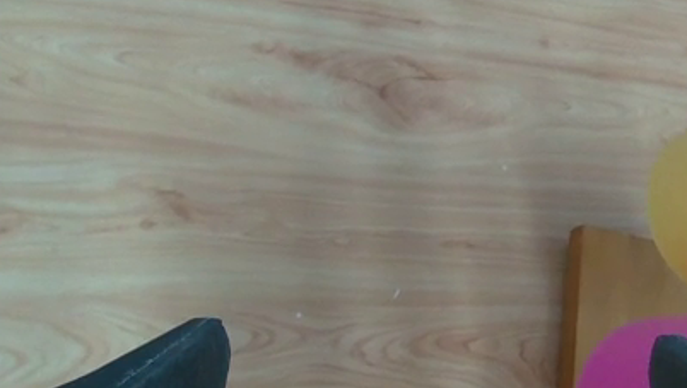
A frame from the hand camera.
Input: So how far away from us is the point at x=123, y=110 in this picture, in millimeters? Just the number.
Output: 464
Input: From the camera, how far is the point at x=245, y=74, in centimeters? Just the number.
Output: 49.1
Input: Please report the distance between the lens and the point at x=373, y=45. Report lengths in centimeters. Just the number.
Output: 52.2
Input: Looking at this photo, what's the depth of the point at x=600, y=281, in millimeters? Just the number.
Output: 486
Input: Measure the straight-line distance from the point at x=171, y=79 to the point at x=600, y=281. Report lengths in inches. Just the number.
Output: 12.1
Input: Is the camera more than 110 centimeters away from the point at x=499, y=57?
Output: No
